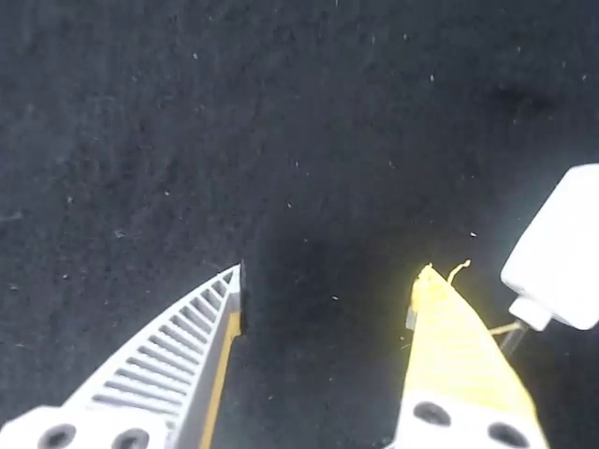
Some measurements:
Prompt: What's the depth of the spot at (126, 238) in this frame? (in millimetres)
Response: 145 mm

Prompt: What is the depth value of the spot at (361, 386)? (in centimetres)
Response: 14.6 cm

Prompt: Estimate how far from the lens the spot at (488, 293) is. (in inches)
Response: 5.9 in

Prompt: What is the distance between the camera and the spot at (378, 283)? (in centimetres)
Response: 14.8 cm

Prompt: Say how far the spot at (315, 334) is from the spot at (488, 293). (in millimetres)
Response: 62 mm

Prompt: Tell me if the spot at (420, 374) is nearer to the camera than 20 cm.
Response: yes

